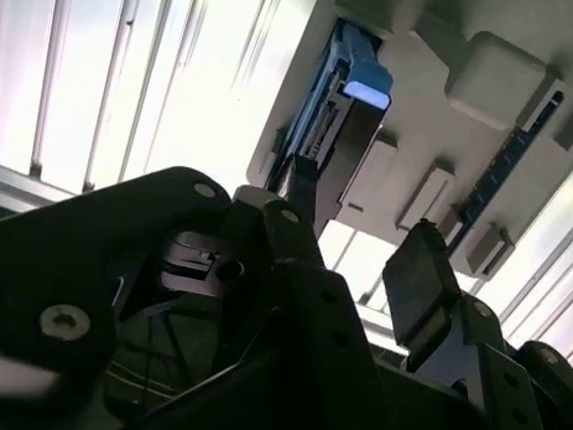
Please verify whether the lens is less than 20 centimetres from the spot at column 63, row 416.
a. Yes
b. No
a. Yes
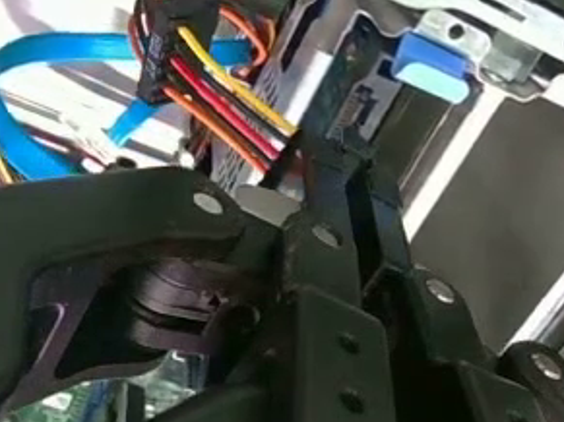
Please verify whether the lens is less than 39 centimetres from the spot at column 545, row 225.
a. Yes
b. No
a. Yes
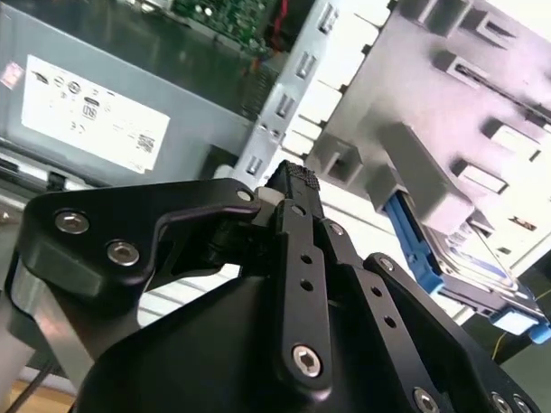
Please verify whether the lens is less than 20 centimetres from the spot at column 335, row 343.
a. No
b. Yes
b. Yes
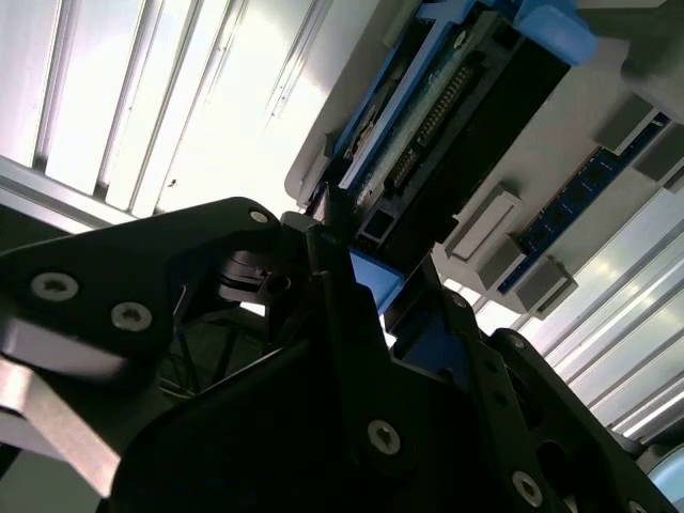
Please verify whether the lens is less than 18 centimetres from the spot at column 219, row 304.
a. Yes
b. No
a. Yes
